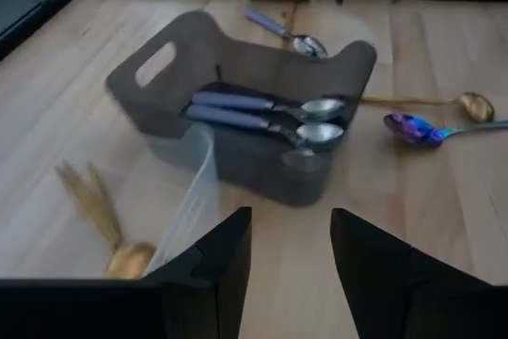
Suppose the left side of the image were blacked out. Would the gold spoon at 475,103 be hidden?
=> no
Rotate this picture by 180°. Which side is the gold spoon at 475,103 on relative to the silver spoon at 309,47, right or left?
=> left
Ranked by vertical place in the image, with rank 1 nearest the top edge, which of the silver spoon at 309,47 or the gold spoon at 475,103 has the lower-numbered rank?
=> the silver spoon
